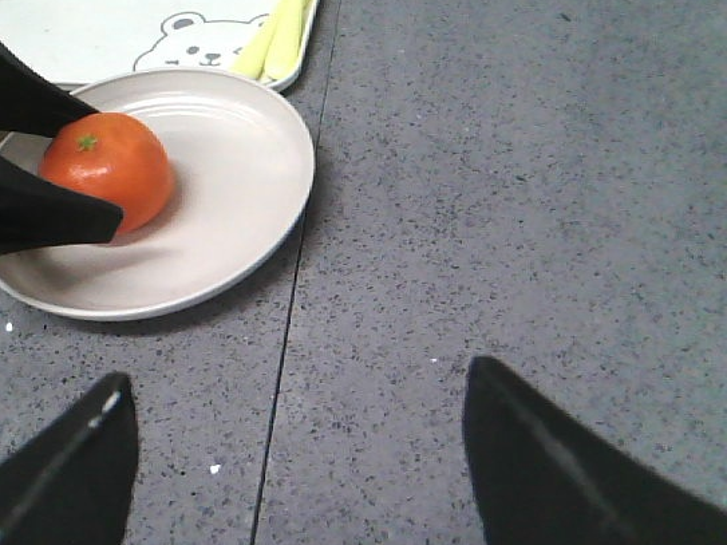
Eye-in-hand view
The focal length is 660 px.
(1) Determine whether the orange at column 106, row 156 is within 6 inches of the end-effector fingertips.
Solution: No.
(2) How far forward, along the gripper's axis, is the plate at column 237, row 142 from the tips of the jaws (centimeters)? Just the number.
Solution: 31.7
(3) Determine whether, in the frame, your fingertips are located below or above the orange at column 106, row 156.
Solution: Below.
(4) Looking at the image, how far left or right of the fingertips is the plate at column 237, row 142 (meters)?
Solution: left by 0.042
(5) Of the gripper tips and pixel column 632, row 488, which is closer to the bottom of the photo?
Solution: Pixel column 632, row 488.
